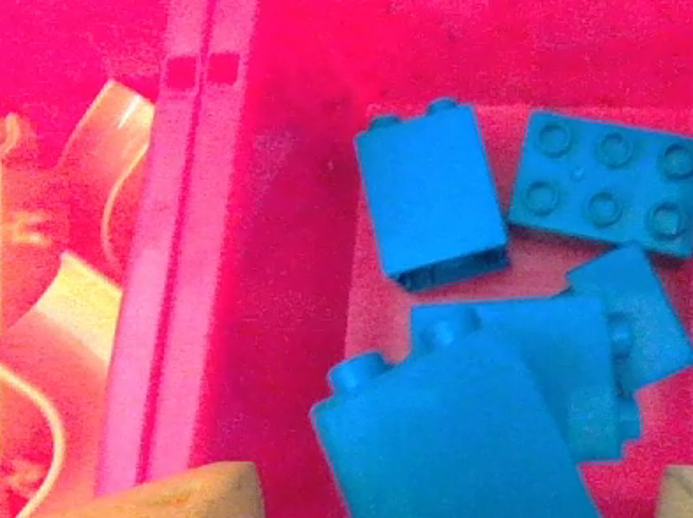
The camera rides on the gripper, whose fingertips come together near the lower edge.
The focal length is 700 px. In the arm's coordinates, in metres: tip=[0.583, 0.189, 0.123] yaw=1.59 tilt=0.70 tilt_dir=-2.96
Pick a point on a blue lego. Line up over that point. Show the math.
Blue lego: pixel (454, 481)
Where the gripper would land: (460, 497)
Gap right in the picture ≈ -0.001 m
Gap up in the picture ≈ 0.002 m
Picture right, in the arm's axes = (cos(yaw), sin(yaw)) = (cos(1.59), sin(1.59)) = (-0.019, 1.000)
Picture up, in the arm's axes = (-sin(yaw), cos(yaw)) = (-1.000, -0.019)
Move = gap right × picture right + gap up × picture up = -0.001 × (-0.019, 1.000) + 0.002 × (-1.000, -0.019) = (-0.002, -0.001) m
New position = tip + move = (0.583, 0.189) + (-0.002, -0.001) = (0.581, 0.188) m
Distance to move = √((-0.002)² + (-0.001)²) = 0.002 m
Lined up before the move (within 0.02 m)? 0.002 < 0.02, so yes
